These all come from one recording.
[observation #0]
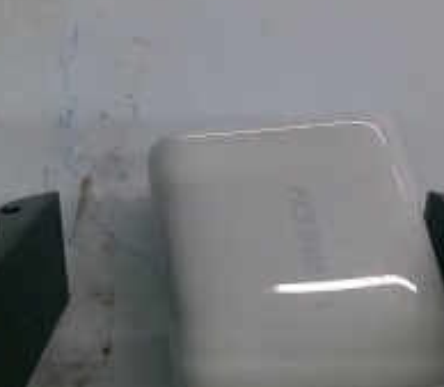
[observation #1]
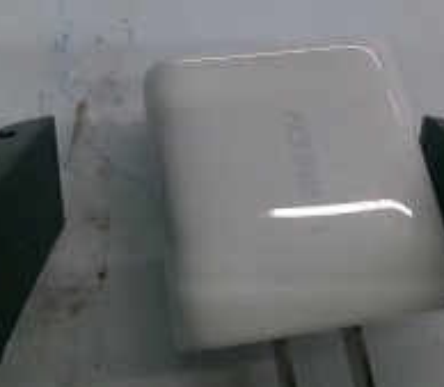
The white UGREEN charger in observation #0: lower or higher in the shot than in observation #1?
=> Lower
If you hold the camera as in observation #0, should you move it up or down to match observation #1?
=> Down
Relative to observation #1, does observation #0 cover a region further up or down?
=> Up
